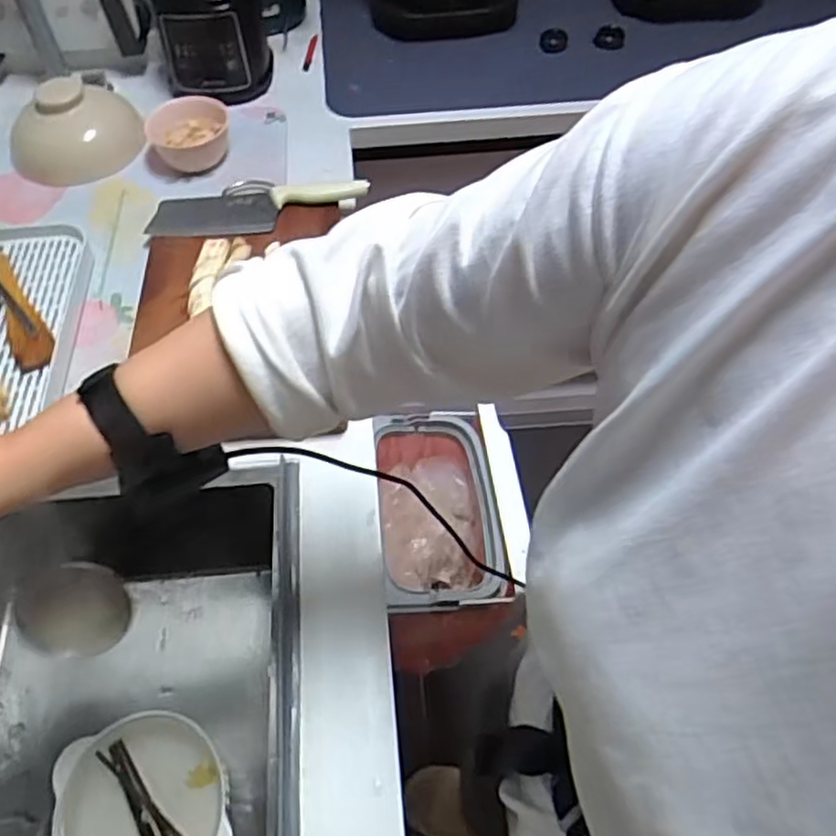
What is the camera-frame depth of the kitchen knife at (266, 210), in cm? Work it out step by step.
Edge pixels: (157, 208), (365, 196)
Physical span across the line of sight ≈ 27.1 cm
Span in pixels = √((365 - 157)² + (208 - 196)²) = 208 px
Focal length ≈ 690 px
Distance = focal length × physical span / span in pixels = 690 × 27.1 / 208 = 89.9 cm
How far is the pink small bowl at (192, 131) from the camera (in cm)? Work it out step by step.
Edge pixels: (145, 134), (229, 134)
Physical span across the line of sight ≈ 12.0 cm
Span in pixels = 229 - 145 = 84 px
Distance = focal length × physical span / span in pixels = 690 × 12.0 / 84 = 98.6 cm
